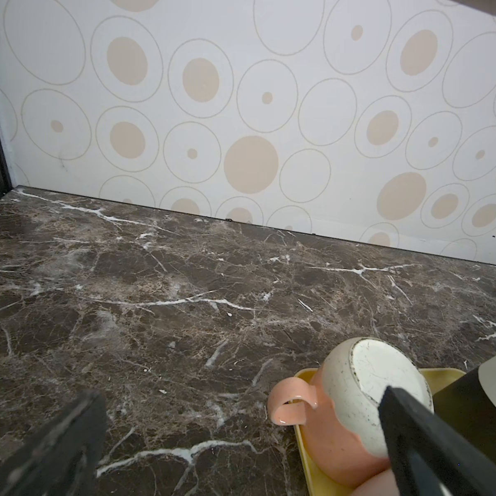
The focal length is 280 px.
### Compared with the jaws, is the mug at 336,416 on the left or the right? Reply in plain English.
I'm going with right.

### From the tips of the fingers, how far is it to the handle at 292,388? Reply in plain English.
roughly 6.4 inches

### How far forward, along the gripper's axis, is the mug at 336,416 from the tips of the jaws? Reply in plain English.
Approx. 3.0 inches.

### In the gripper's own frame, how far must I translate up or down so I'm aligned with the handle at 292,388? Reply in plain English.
You'd move 4.7 inches down.

